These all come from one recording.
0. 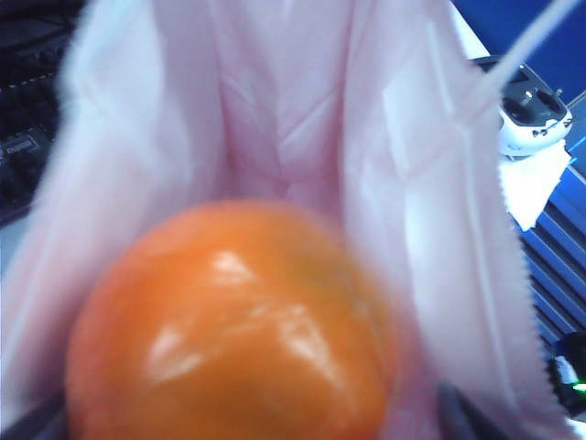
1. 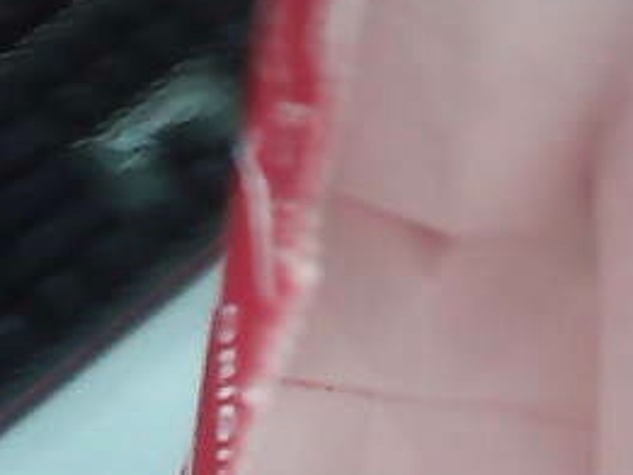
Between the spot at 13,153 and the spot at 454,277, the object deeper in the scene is the spot at 13,153.
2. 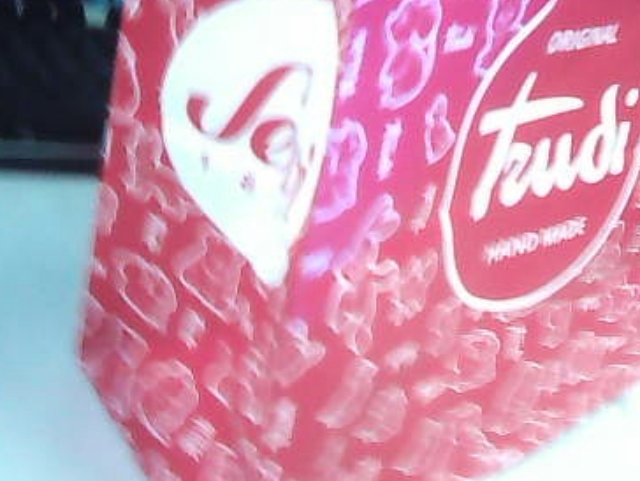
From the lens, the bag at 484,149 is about 21.8 centimeters away.
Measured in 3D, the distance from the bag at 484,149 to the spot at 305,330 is 7.0 centimeters.
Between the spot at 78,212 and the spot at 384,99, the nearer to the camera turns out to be the spot at 384,99.
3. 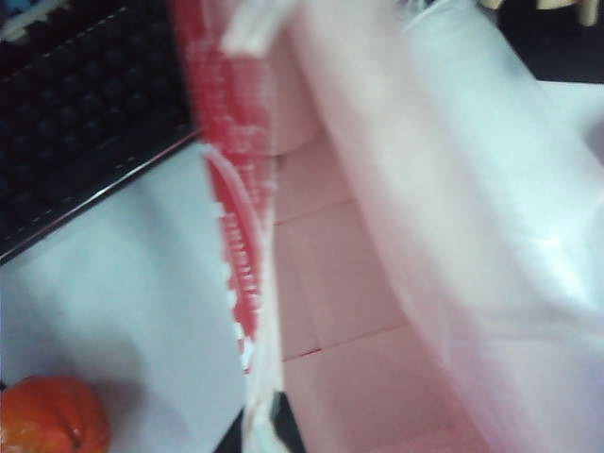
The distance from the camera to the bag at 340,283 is 32.5 centimeters.
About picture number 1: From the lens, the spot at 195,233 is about 41.0 centimeters away.
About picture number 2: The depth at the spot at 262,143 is 19.5 centimeters.
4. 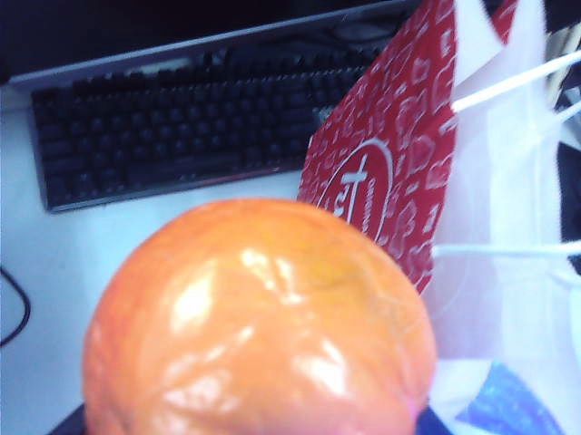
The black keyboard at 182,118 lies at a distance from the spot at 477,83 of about 32.4 centimeters.
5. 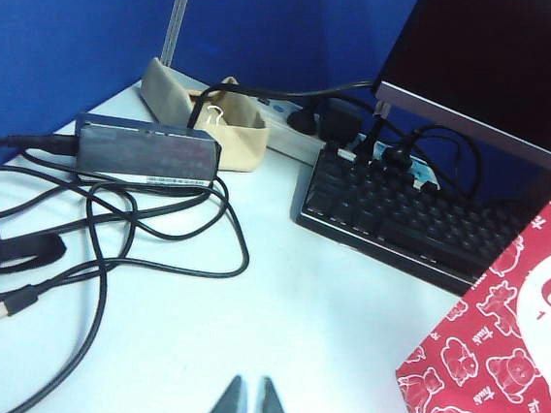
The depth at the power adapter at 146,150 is 36.4 centimeters.
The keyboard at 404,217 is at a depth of 43.9 centimeters.
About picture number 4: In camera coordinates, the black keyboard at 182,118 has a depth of 44.7 centimeters.
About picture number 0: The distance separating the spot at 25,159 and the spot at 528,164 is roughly 64.9 centimeters.
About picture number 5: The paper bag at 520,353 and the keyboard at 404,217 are 21.6 centimeters apart.
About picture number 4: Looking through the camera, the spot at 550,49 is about 48.7 centimeters away.
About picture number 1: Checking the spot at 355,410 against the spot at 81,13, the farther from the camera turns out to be the spot at 81,13.
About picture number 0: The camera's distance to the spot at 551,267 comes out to 71.2 centimeters.
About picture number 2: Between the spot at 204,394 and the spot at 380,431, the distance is 5.4 centimeters.
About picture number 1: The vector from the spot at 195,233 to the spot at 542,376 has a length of 14.5 centimeters.
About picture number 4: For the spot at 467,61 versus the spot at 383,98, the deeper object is the spot at 383,98.
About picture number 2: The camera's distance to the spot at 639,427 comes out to 36.0 centimeters.
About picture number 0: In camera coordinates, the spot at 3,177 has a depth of 37.3 centimeters.
